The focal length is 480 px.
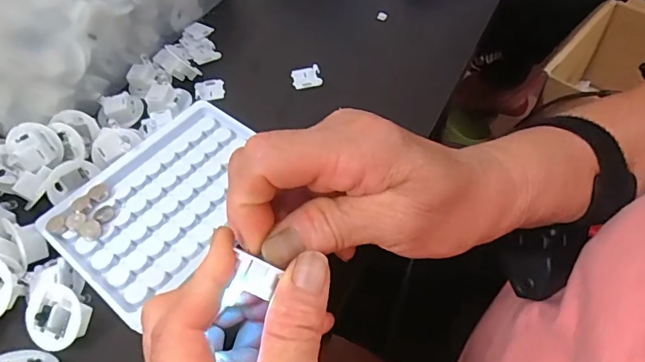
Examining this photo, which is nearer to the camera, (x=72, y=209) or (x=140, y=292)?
(x=140, y=292)

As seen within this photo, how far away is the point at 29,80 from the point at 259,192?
213 millimetres

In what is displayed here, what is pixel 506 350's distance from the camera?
289 mm

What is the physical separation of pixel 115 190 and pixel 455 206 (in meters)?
0.202

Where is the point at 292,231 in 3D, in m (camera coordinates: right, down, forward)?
(-0.013, 0.022, 0.207)

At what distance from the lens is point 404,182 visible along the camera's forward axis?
18.9 cm

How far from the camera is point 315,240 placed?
206 millimetres

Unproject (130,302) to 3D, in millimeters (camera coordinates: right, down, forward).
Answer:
(-100, 63, 248)

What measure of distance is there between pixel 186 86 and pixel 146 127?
0.181ft

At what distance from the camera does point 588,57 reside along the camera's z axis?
0.758 metres

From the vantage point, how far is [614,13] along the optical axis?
0.686 meters

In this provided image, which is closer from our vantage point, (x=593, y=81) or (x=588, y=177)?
(x=588, y=177)

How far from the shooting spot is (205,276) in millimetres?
193

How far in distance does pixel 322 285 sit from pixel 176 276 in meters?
0.101

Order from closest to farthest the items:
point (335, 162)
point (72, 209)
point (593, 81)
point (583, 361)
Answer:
point (335, 162), point (583, 361), point (72, 209), point (593, 81)

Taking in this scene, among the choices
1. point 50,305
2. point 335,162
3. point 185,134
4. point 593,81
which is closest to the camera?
point 335,162

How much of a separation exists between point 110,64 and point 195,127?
0.090 m

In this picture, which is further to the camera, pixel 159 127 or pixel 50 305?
pixel 159 127

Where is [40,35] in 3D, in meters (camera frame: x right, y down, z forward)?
(-0.187, -0.097, 0.317)

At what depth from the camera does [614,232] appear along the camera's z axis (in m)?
0.243

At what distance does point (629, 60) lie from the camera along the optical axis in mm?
741

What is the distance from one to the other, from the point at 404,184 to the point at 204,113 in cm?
18.2

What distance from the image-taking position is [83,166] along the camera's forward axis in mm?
300
